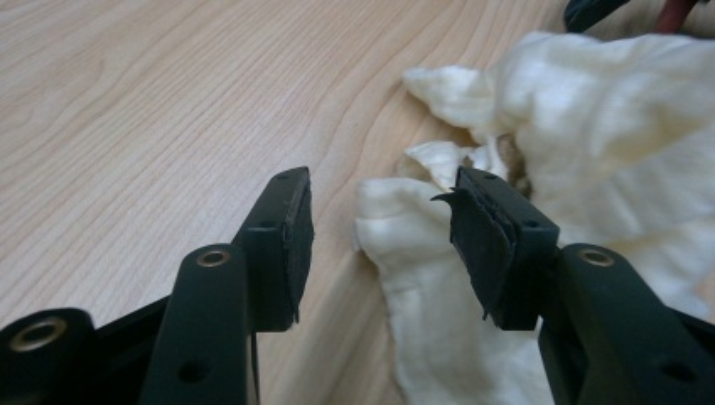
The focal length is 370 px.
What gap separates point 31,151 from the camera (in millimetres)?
145

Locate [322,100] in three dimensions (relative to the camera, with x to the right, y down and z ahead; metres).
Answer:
(-0.016, -0.048, 0.171)

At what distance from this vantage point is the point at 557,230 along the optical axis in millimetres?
73

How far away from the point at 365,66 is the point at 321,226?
0.090 meters

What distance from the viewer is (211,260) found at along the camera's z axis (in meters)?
0.073

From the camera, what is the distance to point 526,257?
0.246ft

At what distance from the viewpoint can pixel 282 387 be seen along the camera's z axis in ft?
0.386

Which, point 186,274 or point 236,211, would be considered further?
point 236,211

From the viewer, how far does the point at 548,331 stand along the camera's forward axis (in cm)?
7.3

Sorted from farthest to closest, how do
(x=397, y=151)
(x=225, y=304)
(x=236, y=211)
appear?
1. (x=397, y=151)
2. (x=236, y=211)
3. (x=225, y=304)

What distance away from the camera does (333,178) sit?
0.504 feet

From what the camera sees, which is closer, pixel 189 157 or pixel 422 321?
pixel 422 321

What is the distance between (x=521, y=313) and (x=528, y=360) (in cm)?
3.7

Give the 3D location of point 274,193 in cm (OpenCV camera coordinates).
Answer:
(-2.1, -0.2, 9.0)

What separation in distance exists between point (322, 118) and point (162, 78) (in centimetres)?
7.6

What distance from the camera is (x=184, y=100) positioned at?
0.164 m

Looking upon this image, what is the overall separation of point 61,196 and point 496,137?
16.9 cm
